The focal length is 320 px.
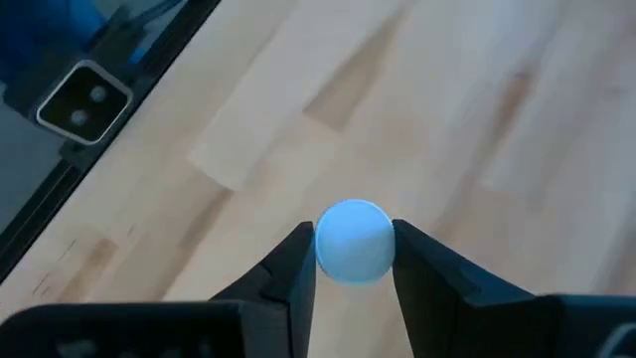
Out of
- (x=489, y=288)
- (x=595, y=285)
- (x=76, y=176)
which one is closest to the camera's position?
(x=489, y=288)

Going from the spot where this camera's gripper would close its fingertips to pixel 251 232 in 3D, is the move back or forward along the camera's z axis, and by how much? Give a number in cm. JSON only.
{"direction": "forward", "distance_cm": 9.4}

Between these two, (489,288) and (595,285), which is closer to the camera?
(489,288)

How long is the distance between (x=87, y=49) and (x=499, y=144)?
258 millimetres

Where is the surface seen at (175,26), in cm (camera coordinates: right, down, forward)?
(-11.0, -11.2, 23.4)

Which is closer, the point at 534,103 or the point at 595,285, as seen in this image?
the point at 595,285

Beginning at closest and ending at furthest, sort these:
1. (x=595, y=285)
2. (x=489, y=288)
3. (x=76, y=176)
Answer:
1. (x=489, y=288)
2. (x=595, y=285)
3. (x=76, y=176)

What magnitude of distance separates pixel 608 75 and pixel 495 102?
8.1cm

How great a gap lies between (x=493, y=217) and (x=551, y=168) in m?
0.051

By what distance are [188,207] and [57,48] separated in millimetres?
113

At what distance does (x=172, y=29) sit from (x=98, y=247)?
160 millimetres

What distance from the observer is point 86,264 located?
20.3cm

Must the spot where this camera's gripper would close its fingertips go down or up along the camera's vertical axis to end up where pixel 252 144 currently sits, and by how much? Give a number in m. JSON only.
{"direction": "up", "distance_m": 0.041}

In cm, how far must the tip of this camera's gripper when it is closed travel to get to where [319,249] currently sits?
1.6

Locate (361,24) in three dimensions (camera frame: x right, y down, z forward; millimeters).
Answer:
(27, -112, 231)

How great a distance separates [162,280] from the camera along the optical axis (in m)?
0.199

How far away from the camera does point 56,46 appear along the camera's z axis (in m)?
0.175

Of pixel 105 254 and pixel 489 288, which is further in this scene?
pixel 105 254

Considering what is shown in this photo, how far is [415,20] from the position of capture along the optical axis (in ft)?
0.756

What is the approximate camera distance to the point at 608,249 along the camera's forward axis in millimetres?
194

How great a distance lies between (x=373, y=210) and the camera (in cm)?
10.2

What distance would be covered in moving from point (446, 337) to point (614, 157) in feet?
0.720

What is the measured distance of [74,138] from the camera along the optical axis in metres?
0.192

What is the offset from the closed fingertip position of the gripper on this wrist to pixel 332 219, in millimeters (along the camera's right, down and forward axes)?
(-8, -6, -8)

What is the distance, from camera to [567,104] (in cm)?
21.4

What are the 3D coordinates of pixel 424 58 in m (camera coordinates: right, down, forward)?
(0.070, -0.084, 0.224)

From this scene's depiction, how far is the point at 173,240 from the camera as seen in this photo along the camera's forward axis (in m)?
0.204
